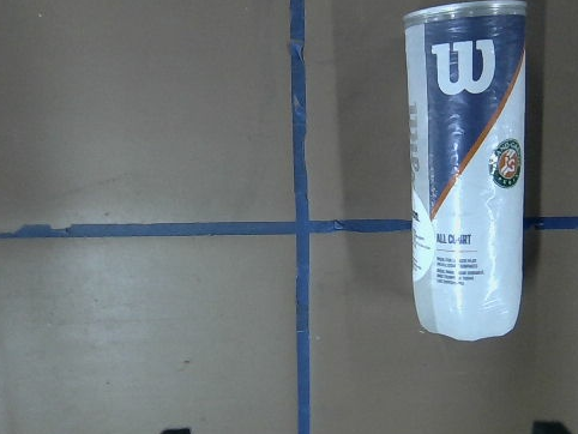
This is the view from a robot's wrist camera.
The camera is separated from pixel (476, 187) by 0.34 m.
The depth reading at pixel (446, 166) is 0.34 m.
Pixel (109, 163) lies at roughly 0.42 m from the camera.
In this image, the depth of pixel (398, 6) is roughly 0.39 m.
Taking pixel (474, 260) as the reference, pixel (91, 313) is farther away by 0.09 m.
